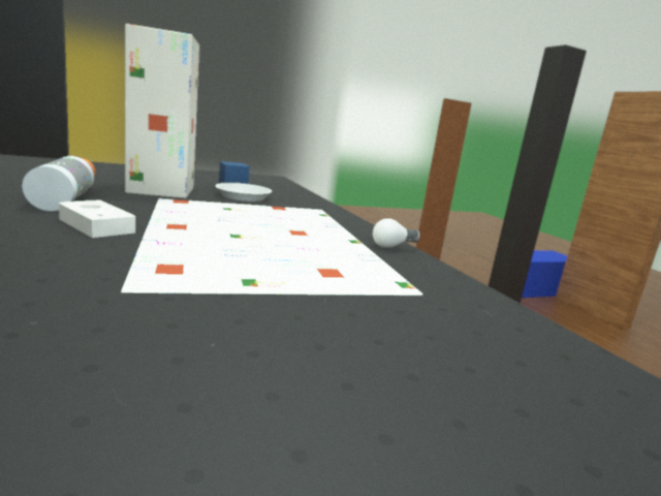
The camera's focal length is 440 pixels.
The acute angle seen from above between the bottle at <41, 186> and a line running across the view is 74 degrees.
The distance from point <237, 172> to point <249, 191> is 4 centimeters.
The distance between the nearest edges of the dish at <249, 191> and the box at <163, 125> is 3 centimeters.
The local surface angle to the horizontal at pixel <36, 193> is 90 degrees.
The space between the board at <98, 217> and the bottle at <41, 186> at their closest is 2 centimeters.
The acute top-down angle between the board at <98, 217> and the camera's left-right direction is 39 degrees.
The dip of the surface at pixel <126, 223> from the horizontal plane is 90 degrees.
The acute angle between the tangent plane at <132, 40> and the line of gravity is 0 degrees.
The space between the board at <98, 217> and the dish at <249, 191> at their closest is 18 centimeters.
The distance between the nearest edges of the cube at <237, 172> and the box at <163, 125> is 5 centimeters.
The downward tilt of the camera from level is 16 degrees.
